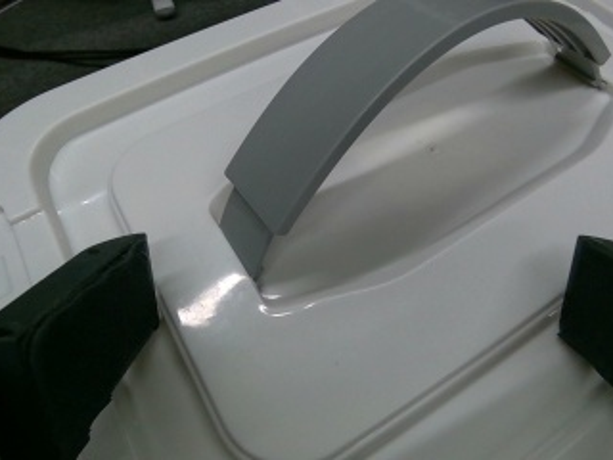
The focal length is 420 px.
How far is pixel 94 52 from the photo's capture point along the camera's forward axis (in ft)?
4.523

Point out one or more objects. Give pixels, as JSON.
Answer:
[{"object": "grey handle", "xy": [376, 106]}, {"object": "white lid", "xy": [414, 288]}]

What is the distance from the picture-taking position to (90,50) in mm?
1388

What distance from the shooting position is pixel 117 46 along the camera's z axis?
4.568 feet

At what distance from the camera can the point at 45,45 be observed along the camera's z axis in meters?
1.412

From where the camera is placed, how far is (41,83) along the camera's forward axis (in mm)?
1308

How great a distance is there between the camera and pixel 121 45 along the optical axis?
1.400m

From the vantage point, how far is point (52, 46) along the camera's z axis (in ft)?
4.615
